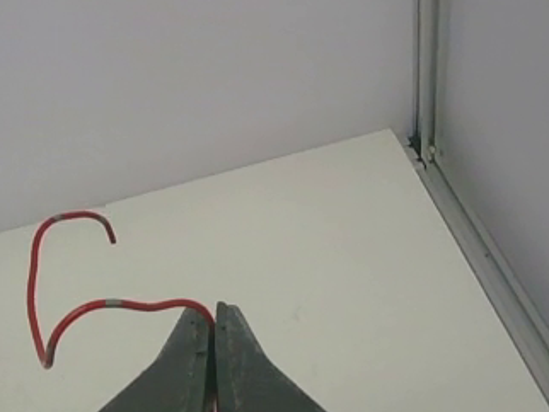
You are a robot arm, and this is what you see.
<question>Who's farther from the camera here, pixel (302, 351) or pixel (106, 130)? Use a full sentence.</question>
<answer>Between pixel (302, 351) and pixel (106, 130), the greater distance from the camera belongs to pixel (106, 130).</answer>
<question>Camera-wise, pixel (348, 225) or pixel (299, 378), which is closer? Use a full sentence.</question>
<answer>Comparing pixel (348, 225) with pixel (299, 378), the nearer to the camera is pixel (299, 378).</answer>
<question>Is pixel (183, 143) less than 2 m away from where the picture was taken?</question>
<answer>yep</answer>
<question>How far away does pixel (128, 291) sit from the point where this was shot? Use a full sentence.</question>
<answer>Pixel (128, 291) has a depth from the camera of 0.771 m.</answer>
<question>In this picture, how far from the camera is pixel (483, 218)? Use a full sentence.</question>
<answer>The depth at pixel (483, 218) is 0.824 m.</answer>
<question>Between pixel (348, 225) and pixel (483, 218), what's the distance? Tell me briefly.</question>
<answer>Straight-line distance, pixel (348, 225) to pixel (483, 218): 0.166 m.</answer>
